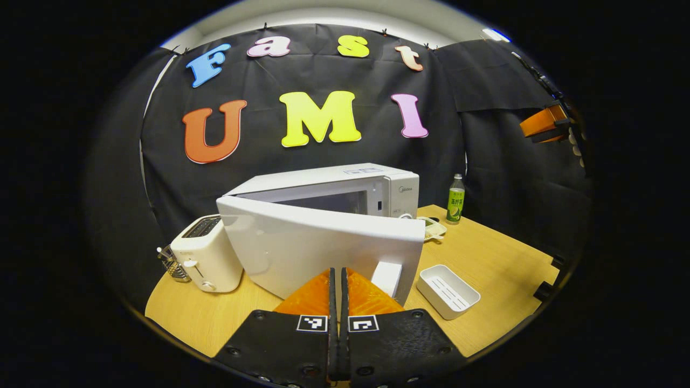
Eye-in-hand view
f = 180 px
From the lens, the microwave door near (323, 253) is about 15.5 cm away.
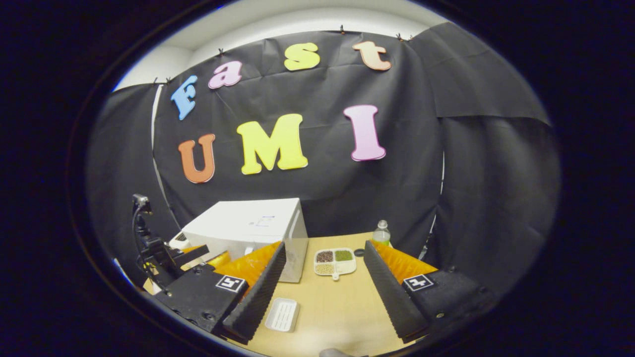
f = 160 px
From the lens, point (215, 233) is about 41.7 cm away.
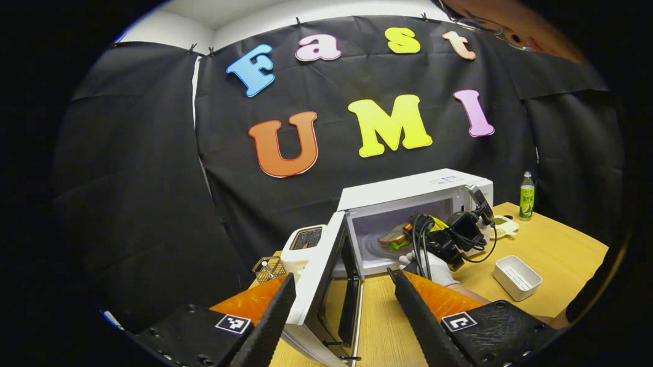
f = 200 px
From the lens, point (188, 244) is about 60.5 cm away.
